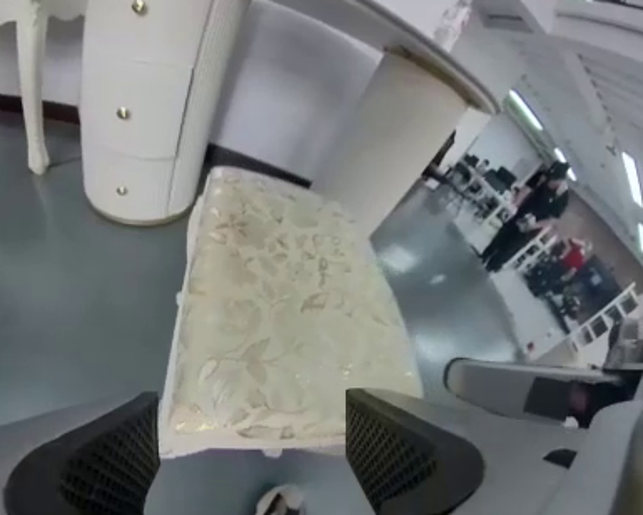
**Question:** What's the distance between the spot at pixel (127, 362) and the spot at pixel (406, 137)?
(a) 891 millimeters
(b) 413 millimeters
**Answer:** a

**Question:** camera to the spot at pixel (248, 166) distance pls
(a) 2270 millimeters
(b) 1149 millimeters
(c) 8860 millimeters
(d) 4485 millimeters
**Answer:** b

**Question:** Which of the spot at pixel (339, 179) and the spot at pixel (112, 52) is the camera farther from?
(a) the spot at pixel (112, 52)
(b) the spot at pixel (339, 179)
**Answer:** b

